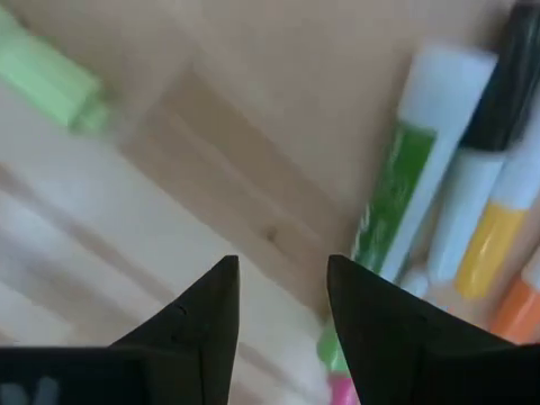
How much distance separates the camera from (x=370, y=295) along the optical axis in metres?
0.08

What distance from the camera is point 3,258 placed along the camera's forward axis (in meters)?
0.14

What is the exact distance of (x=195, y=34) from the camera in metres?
0.10

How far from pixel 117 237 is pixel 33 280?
48mm

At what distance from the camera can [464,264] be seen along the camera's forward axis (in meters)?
0.13

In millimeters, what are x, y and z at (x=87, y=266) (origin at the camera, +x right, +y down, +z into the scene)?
(-74, 26, 142)

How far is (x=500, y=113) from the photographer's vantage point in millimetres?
99

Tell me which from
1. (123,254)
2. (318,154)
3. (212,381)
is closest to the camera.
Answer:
(212,381)

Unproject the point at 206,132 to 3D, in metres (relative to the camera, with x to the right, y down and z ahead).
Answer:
(-0.020, -0.022, 0.113)

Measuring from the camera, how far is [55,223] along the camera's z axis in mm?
132

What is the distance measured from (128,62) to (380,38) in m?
0.07

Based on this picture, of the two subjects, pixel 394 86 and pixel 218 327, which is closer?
pixel 218 327

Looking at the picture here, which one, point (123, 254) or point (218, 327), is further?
point (123, 254)

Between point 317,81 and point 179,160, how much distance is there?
5.0 centimetres

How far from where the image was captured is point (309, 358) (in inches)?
6.61

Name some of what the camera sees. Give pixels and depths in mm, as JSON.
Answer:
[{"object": "green-and-white marker", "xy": [405, 192], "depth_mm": 104}]

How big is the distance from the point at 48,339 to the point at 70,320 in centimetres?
2.0

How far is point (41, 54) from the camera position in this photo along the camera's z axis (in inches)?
3.53
